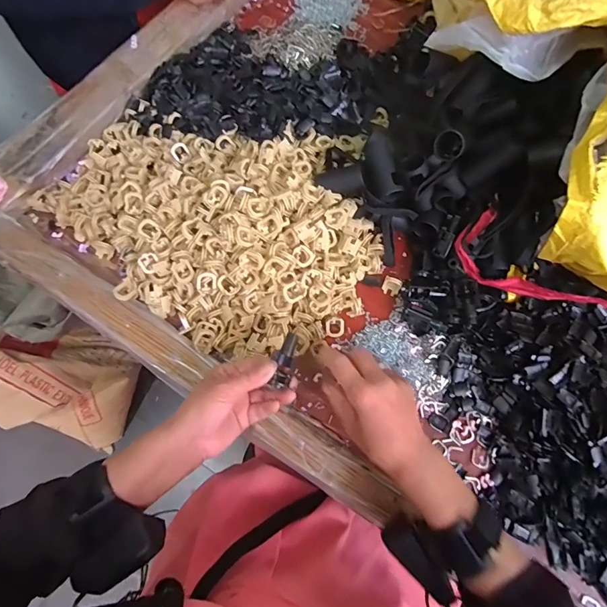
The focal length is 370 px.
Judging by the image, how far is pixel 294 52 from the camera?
52.9cm

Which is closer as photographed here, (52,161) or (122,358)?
(52,161)

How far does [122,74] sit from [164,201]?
21.4cm

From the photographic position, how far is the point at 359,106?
506 mm

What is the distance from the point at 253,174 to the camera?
457 millimetres

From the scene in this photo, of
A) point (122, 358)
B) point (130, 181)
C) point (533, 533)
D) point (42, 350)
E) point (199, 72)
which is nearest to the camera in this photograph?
point (533, 533)

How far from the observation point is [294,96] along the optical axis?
49.5 cm

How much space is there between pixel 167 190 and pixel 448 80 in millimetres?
352

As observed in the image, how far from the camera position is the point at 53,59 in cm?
63.4

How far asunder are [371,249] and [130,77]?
40.5cm

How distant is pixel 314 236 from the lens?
0.424 meters

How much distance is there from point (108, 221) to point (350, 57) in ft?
1.352

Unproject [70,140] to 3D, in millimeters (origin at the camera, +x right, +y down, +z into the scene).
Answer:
(-298, -210, 474)

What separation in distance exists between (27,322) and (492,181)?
836mm

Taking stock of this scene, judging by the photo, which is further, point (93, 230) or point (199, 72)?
point (199, 72)

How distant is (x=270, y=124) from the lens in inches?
19.12

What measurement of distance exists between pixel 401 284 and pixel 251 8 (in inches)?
20.67

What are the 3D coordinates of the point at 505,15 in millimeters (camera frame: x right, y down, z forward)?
(175, -249, 311)

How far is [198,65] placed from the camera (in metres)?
0.526

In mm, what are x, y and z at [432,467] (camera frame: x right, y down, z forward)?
(107, 135, 312)

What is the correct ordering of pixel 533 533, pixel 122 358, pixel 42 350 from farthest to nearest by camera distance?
pixel 122 358, pixel 42 350, pixel 533 533

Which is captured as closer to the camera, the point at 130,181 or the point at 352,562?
the point at 352,562

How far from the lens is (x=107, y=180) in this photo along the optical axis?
0.483 metres
